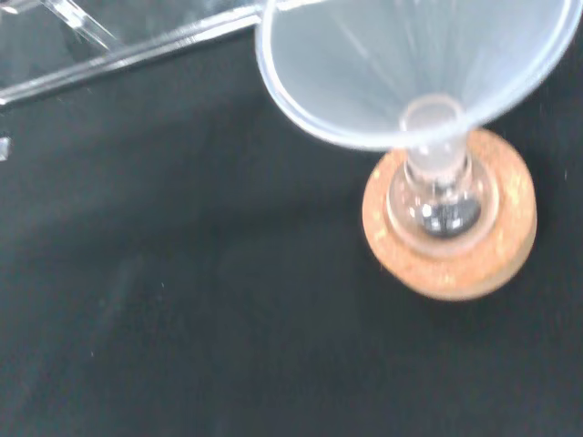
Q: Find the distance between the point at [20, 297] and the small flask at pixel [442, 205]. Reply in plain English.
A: About 30.2 centimetres apart.
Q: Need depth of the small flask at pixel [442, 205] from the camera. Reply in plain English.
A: 24.6 centimetres or so.
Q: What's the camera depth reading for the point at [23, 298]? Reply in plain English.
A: Approximately 39.2 centimetres.
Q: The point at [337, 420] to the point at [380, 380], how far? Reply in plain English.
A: ~3.0 centimetres
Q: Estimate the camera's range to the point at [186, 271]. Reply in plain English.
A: Close to 34.3 centimetres.
